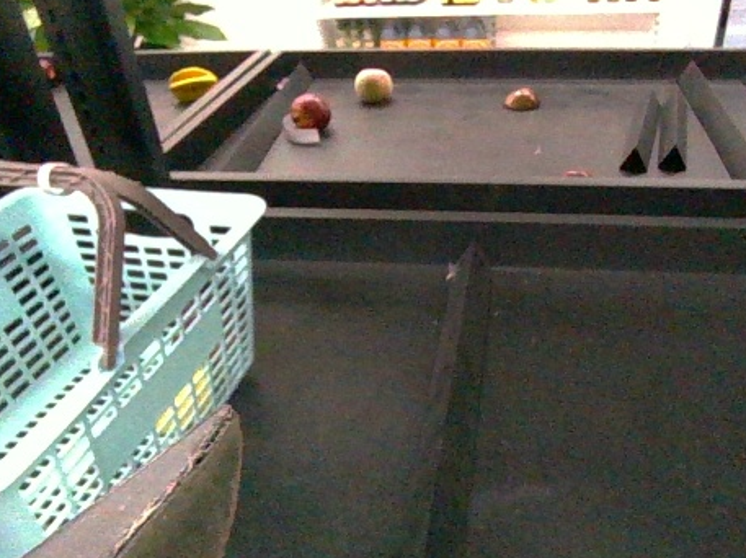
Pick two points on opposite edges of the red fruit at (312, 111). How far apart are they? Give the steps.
True size ≈ 7.9 cm
Endpoints: (289, 111), (330, 111)
Apparent size = 330 - 289 = 41 px
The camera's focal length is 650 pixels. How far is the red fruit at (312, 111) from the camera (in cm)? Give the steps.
Distance from the camera = focal length × true size / apparent size = 650 × 7.9 / 41 = 125.2 cm
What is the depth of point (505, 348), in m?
0.736
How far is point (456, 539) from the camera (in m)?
0.529
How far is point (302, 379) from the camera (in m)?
0.689
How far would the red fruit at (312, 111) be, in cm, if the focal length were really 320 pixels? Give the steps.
Distance from the camera = focal length × true size / apparent size = 320 × 7.9 / 41 = 61.7 cm
